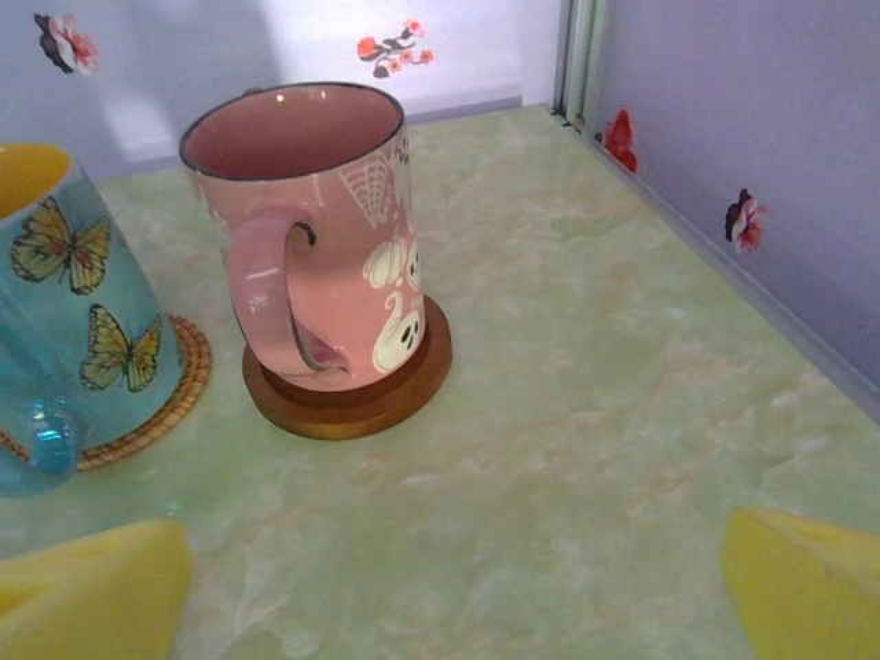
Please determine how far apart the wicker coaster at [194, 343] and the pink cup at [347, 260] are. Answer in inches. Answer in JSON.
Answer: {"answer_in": 5.6}
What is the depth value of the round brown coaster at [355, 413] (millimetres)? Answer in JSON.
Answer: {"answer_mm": 250}
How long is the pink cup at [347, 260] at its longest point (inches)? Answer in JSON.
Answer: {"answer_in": 5.4}
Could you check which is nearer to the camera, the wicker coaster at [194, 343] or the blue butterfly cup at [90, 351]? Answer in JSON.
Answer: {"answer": "blue butterfly cup"}
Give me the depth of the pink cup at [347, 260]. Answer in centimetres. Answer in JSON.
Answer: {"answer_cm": 20.5}
